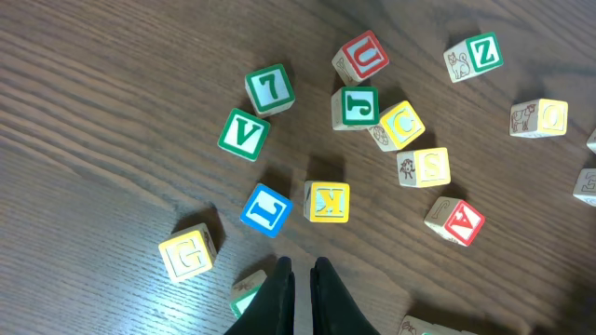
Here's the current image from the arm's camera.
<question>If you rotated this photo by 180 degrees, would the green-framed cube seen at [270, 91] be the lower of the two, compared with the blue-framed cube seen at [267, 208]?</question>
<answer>yes</answer>
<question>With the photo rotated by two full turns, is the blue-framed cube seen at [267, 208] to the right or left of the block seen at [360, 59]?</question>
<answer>left</answer>
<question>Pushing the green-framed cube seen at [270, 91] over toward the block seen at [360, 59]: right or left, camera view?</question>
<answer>right</answer>
